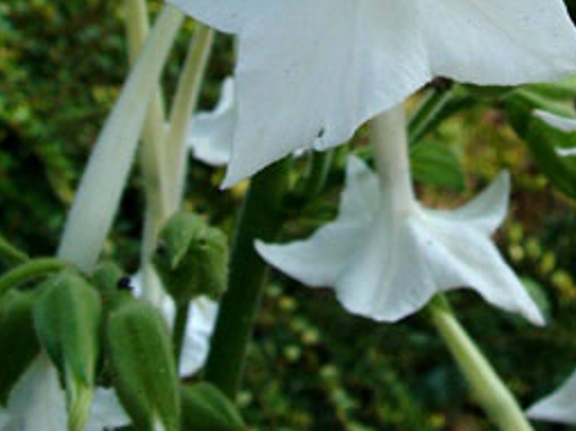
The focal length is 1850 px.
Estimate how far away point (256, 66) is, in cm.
18.3
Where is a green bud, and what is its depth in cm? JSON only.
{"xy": [71, 339], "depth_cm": 19.7}
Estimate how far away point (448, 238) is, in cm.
22.6
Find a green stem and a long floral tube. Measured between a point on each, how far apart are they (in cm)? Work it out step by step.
Green stem: at (233, 341), depth ~ 24.0 cm
Long floral tube: at (116, 150), depth ~ 22.8 cm
Difference across the image ~ 2.9 cm
Depth difference = 24.0 - 22.8 = 1.2 cm
Distance = sqrt(difference across the image**2 + depth difference**2) = sqrt(2.9**2 + 1.2**2) = 3.1 cm
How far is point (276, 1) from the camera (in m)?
0.185
